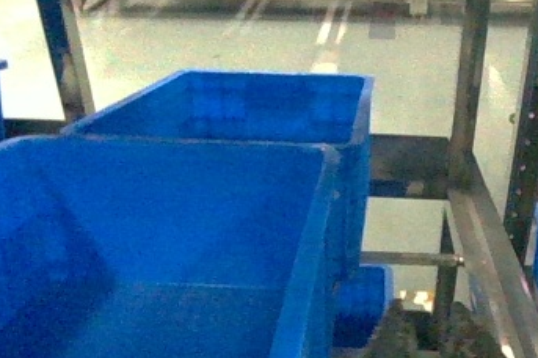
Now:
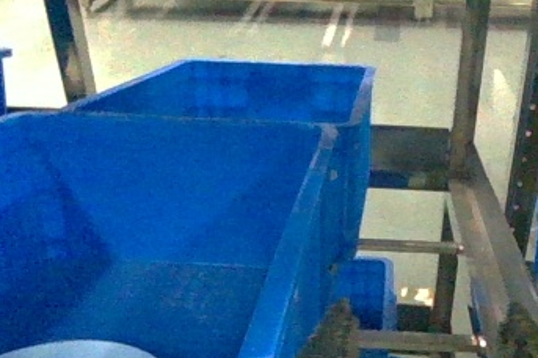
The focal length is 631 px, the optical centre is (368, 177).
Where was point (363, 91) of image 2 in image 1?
[362, 105]
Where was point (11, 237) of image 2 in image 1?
[14, 263]
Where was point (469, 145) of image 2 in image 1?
[468, 153]
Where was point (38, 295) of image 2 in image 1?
[42, 321]
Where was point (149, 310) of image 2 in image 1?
[154, 335]
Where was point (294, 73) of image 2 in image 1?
[292, 83]
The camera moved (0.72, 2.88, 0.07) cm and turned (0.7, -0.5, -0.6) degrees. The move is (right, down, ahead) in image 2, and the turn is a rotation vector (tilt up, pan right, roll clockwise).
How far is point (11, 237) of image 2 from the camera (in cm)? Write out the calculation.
Same point in image 1: (14, 263)
Lens distortion: small
With the camera's turn undone = (14, 263) rotated by (-0.7, 0.5, 0.6) degrees = (20, 267)
Parallax in y = 267 − 237 = 30 px
Pixels from centre = 267 − 177 = 90 px
Depth = (focal length × move down − pixels from centre × move ahead) / parallax = (631 × 2.88 − 90 × 0.07) / 30 = (1817.28 − 6.3) / 30 = 1810.98 / 30 = 60.4 cm
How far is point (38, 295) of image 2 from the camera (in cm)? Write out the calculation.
Same point in image 1: (42, 321)
Lens distortion: small
With the camera's turn undone = (42, 321) rotated by (-0.7, 0.5, 0.6) degrees = (47, 325)
Parallax in y = 325 − 295 = 30 px
Pixels from centre = 325 − 177 = 148 px
Depth = (focal length × move down − pixels from centre × move ahead) / parallax = (631 × 2.88 − 148 × 0.07) / 30 = (1817.28 − 10.36) / 30 = 1806.92 / 30 = 60.2 cm
